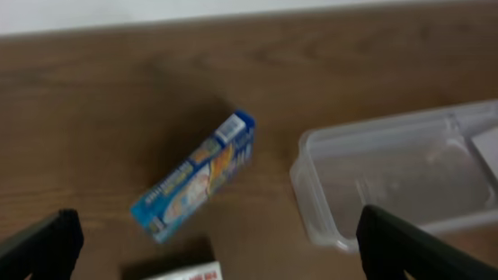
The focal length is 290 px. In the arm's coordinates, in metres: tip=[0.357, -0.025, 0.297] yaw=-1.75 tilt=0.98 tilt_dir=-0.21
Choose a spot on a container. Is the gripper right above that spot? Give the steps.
Container: pixel (401, 163)
Where the gripper would land: (198, 267)
Gap right in the picture ≈ 0.298 m
Gap up in the picture ≈ 0.142 m
Picture right, in the arm's axes = (cos(yaw), sin(yaw)) = (cos(-1.75), sin(-1.75)) = (-0.178, -0.984)
Picture up, in the arm's axes = (-sin(yaw), cos(yaw)) = (0.984, -0.178)
Move = gap right × picture right + gap up × picture up = 0.298 × (-0.178, -0.984) + 0.142 × (0.984, -0.178) = (0.087, -0.319) m
New position = tip + move = (0.357, -0.025) + (0.087, -0.319) = (0.444, -0.344) m
Length of the move = √(0.087² + (-0.319)²) = 0.331 m
Lined up (within 0.02 m)? 0.331 ≥ 0.02, so no
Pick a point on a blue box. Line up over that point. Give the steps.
Blue box: pixel (163, 208)
Where the gripper would land: (198, 267)
Gap right in the picture ≈ -0.039 m
Gap up in the picture ≈ 0.051 m
Picture right, in the arm's axes = (cos(yaw), sin(yaw)) = (cos(-1.75), sin(-1.75)) = (-0.178, -0.984)
Picture up, in the arm's axes = (-sin(yaw), cos(yaw)) = (0.984, -0.178)
Move = gap right × picture right + gap up × picture up = -0.039 × (-0.178, -0.984) + 0.051 × (0.984, -0.178) = (0.057, 0.029) m
New position = tip + move = (0.357, -0.025) + (0.057, 0.029) = (0.414, 0.004) m
Length of the move = √(0.057² + 0.029²) = 0.064 m
Lined up to begin with (within 0.02 m)? 0.064 ≥ 0.02, so no
